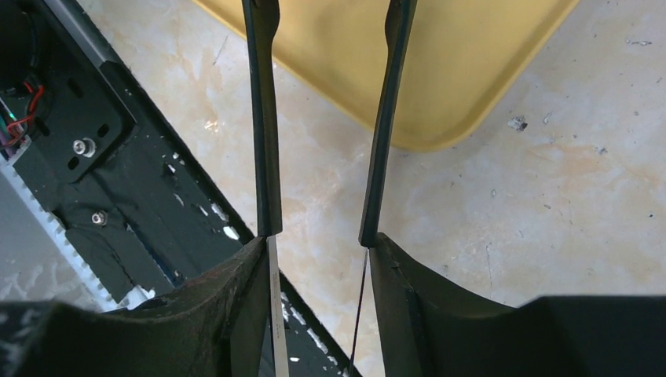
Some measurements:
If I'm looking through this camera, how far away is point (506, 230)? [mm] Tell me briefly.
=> The camera is separated from point (506, 230) by 189 millimetres.
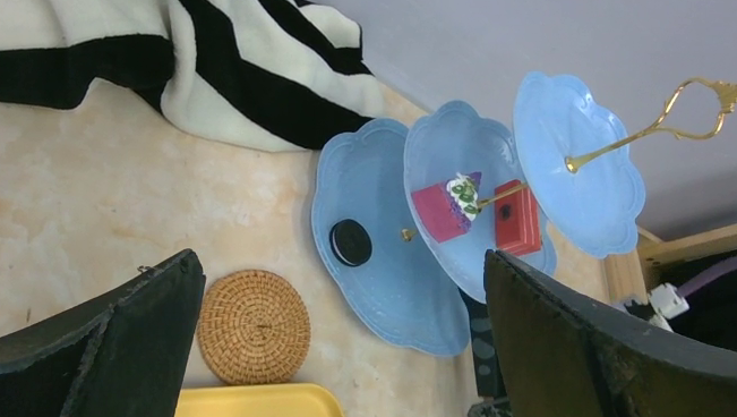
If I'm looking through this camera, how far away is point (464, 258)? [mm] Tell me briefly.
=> The camera is separated from point (464, 258) by 426 millimetres.
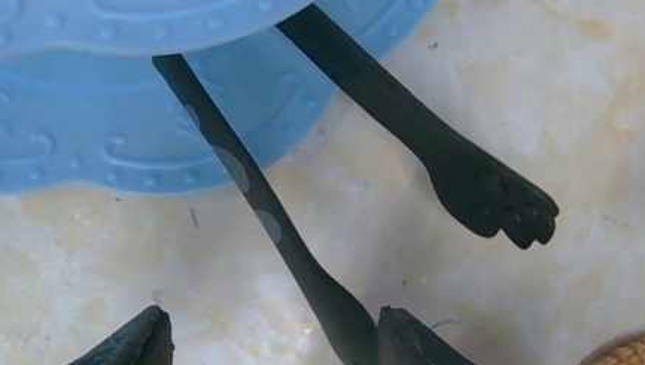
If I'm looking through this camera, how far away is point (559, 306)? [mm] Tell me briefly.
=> The camera is separated from point (559, 306) by 263 millimetres.
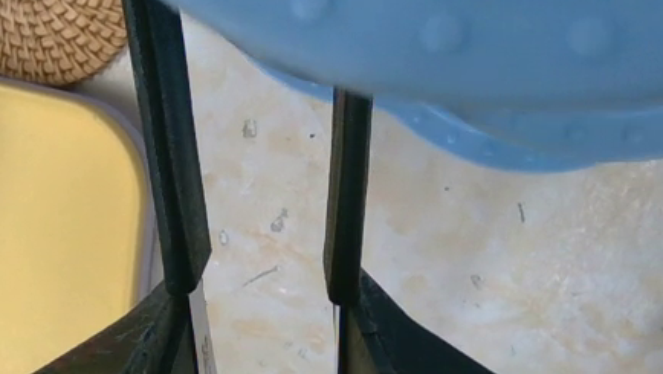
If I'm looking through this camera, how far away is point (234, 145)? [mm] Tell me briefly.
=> The camera is separated from point (234, 145) by 257 millimetres.
